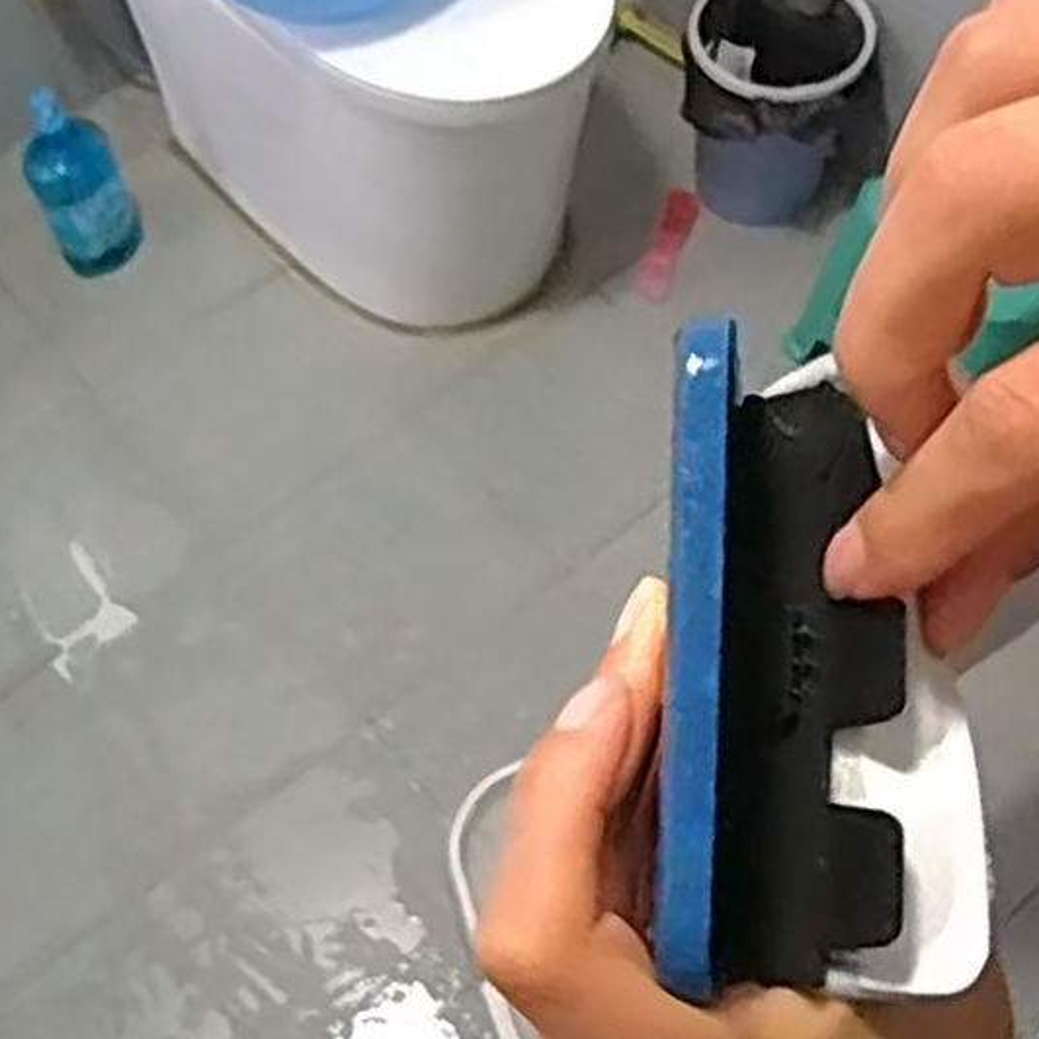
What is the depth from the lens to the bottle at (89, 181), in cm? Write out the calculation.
Opposite edges: (34, 90), (119, 269)
Real size parallel to the image plane ~ 23.2 cm
Size in pixels = sqrt((119 - 34)**2 + (269 - 90)**2) = 198 px
Focal length ~ 1340 px
Distance = focal length * real size / size in pixels = 1340 * 23.2 / 198 = 157.0 cm
